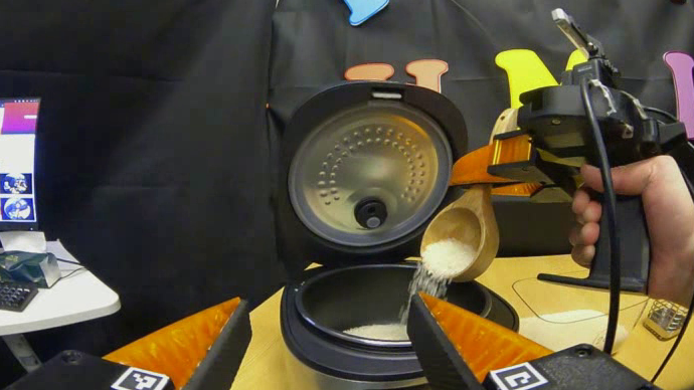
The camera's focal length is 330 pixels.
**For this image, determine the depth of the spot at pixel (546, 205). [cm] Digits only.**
70.2

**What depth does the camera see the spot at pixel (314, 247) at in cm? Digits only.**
37.4

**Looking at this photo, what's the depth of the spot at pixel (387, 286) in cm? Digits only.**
39.0

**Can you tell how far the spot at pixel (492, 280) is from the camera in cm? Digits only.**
64.2

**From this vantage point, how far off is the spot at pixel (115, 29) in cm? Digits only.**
55.4

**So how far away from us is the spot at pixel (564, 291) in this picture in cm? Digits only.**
52.7

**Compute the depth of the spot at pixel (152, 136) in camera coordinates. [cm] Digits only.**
75.2

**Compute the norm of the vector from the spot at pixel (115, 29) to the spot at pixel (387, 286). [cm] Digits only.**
90.8

